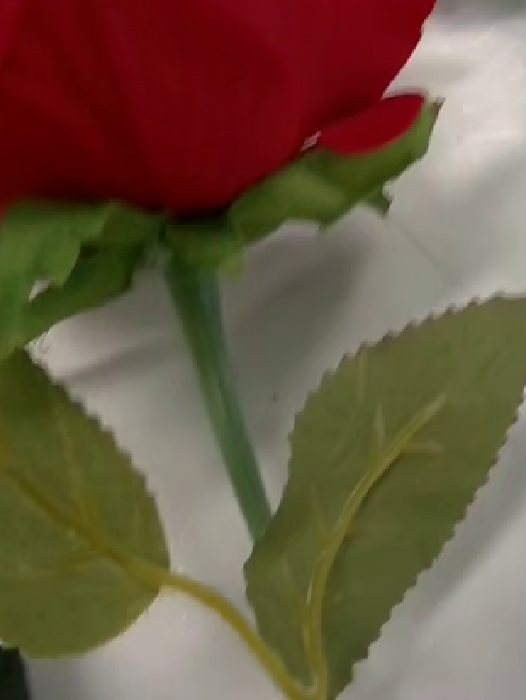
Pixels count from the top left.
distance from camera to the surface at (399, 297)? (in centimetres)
13.7 cm

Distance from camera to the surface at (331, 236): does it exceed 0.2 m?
No

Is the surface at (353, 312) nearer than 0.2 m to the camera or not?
Yes

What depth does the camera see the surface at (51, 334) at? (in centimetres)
13.0 cm

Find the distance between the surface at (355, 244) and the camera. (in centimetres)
14.0 cm

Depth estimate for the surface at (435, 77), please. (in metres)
0.154 m

